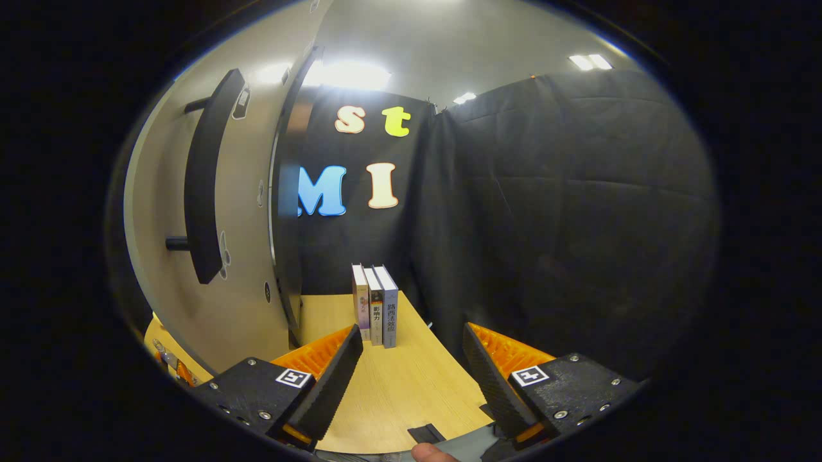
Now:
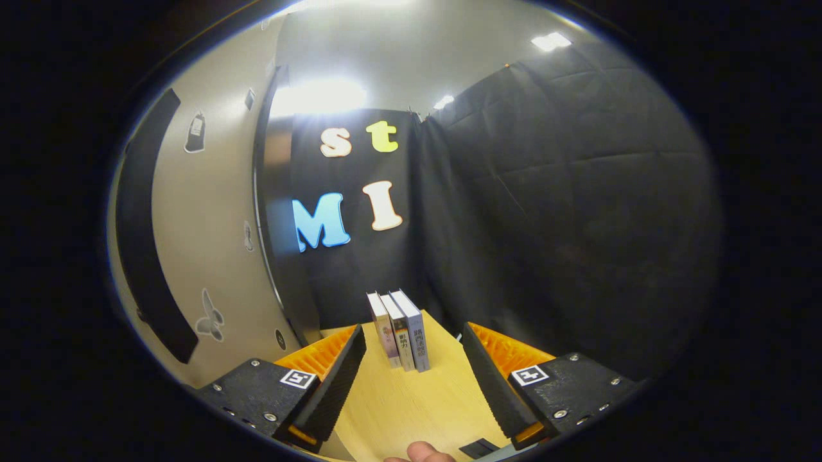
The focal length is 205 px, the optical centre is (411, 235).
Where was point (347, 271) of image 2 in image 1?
[336, 241]
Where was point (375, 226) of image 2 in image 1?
[371, 203]
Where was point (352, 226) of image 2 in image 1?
[349, 200]
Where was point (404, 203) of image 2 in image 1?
[402, 187]
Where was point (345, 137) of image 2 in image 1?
[360, 116]
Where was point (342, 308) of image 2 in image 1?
[325, 275]
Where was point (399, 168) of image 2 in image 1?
[405, 153]
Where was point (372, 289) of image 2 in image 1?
[357, 261]
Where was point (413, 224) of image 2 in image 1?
[407, 208]
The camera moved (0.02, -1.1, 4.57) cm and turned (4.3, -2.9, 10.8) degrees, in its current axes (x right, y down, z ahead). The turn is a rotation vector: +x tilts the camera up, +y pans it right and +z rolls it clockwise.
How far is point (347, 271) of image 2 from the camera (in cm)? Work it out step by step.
Same point in image 1: (336, 241)
Lens distortion: small
Without the rotation = (336, 241) rotated by (-4.3, 2.9, -10.8) degrees = (351, 269)
Shift in x = 351 - 347 = 4 px, too small to triangulate
Estimated depth ≈ 100.5 cm
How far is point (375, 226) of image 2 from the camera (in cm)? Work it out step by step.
Same point in image 1: (371, 203)
Lens distortion: small
Without the rotation = (371, 203) rotated by (-4.3, 2.9, -10.8) degrees = (378, 226)
Shift in x = 378 - 375 = 3 px, too small to triangulate
Estimated depth ≈ 108.8 cm
